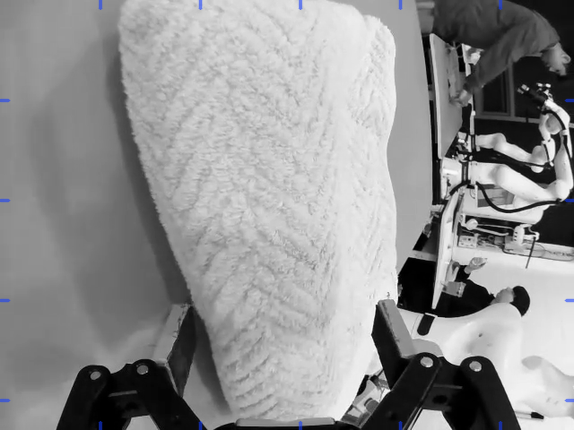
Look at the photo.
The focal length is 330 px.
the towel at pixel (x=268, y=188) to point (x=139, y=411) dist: 9.5cm
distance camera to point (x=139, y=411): 9.2cm
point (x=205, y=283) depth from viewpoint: 12.6cm
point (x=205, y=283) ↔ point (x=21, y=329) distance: 8.2cm
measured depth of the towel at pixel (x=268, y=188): 12.1cm
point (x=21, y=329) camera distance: 9.2cm
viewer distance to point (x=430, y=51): 118.0cm
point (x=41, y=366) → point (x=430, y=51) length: 152.2cm
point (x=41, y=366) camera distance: 9.8cm
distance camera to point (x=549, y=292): 254.3cm
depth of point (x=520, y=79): 273.9cm
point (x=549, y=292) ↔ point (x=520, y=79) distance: 235.4cm
